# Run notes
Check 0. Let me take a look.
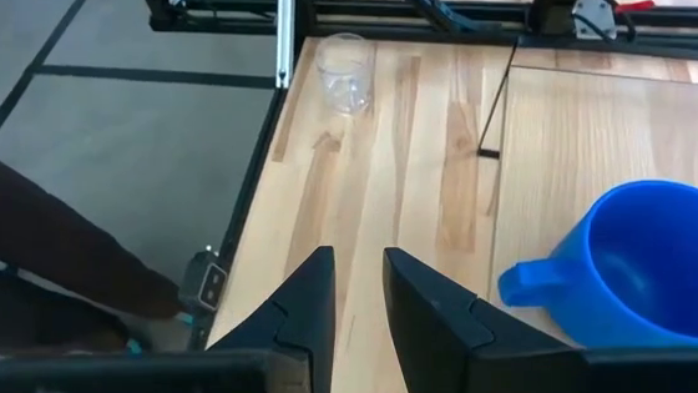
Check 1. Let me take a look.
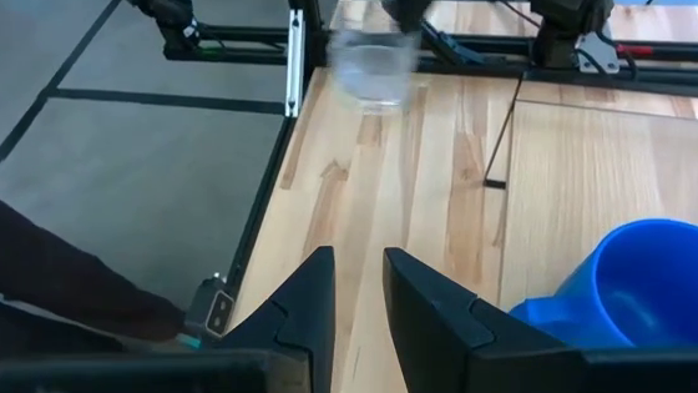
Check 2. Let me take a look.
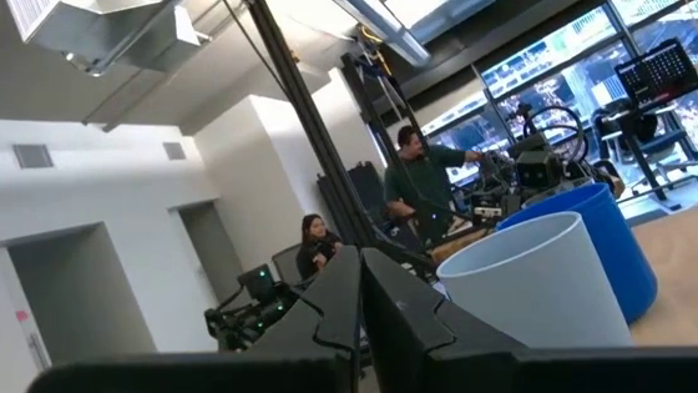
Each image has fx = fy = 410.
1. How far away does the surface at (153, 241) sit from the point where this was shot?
about 3811 millimetres
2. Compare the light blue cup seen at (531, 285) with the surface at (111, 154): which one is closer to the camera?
the light blue cup seen at (531, 285)
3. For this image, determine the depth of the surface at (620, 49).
about 4137 millimetres
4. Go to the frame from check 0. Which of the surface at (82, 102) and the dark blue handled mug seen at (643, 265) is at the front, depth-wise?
the dark blue handled mug seen at (643, 265)
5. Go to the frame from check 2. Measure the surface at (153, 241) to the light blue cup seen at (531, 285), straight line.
about 4141 millimetres
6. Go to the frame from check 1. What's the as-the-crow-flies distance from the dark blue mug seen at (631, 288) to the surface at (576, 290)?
about 80 millimetres
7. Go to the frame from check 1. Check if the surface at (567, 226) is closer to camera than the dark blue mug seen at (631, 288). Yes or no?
no
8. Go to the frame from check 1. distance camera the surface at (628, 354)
about 38 millimetres
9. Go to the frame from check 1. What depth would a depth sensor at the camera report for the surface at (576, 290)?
about 232 millimetres
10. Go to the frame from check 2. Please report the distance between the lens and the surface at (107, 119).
about 3783 millimetres
